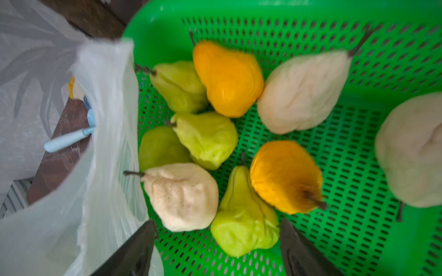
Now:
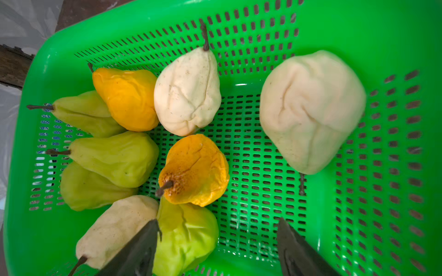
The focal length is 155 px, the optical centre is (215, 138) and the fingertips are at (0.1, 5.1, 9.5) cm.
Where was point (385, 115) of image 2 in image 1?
out of view
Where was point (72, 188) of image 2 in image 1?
[152, 156]
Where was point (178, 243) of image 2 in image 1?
[256, 233]
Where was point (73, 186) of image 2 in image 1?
[153, 155]
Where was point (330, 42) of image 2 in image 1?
out of view
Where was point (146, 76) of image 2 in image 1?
[256, 63]
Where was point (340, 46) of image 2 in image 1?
out of view
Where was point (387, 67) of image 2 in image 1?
out of view
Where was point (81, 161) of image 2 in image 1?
[185, 136]
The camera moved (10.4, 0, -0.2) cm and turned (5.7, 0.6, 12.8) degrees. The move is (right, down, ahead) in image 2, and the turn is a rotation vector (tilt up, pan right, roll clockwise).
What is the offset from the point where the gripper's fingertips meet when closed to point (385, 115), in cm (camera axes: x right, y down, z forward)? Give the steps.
Same point in image 1: out of view, so can't triangulate
Depth by eye ≈ 9.5 cm
Right of the camera = (x - centre x) * depth / focal length = (385 - 215) * 9.5 / 155 = 10.4 cm
Down from the camera = (y - centre y) * depth / focal length = (115 - 138) * 9.5 / 155 = -1.4 cm
Offset = (right, down, depth) - fingertips = (10.4, -1.4, 9.5) - (0.1, 5.1, 9.5) = (10.3, -6.5, 0.0) cm
Would the fingertips close on that exact spot? no
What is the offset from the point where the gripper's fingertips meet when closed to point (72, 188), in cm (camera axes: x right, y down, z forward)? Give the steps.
Same point in image 1: (152, 156)
Lens distortion: small
Corrected for the turn = (152, 156) rotated by (-5.7, -0.6, -12.8) degrees = (156, 186)
Shift in x = 156 - 72 = 84 px
Pixels from centre = 156 - 215 = -59 px
Depth = (focal length * move right - pixels from centre * move ahead) / shift = (155 * 10.4 - (-59) * (-0.2)) / 84 = (1612 - 11.8) / 84 = 1600.2 / 84 = 19.1 cm
Right of the camera ≈ -17.7 cm
Down from the camera ≈ 5.6 cm
Offset = (right, down, depth) - fingertips = (-17.7, 5.6, 19.1) - (0.1, 5.1, 9.5) = (-17.8, 0.5, 9.6) cm
Would the fingertips close on that exact spot? no
